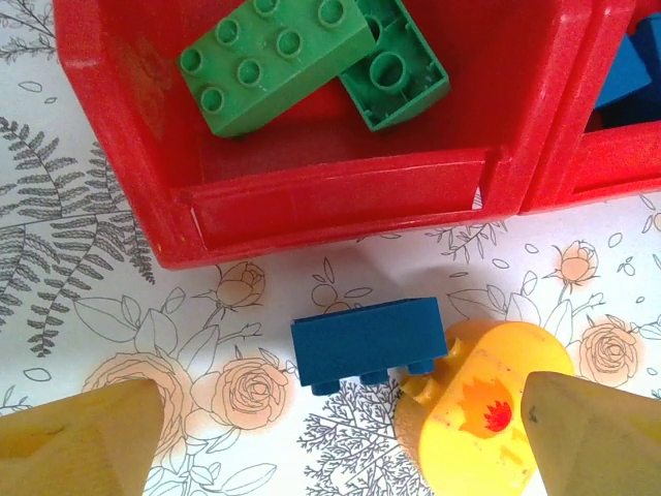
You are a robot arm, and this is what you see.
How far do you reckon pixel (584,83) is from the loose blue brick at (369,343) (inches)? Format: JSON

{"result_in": 3.7}

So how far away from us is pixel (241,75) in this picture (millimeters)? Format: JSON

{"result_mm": 133}

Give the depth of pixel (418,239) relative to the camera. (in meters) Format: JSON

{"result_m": 0.165}

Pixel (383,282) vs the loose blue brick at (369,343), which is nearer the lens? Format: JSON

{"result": "loose blue brick at (369,343)"}

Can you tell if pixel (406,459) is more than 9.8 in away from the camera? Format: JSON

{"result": false}

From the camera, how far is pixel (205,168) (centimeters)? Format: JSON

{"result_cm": 15.4}

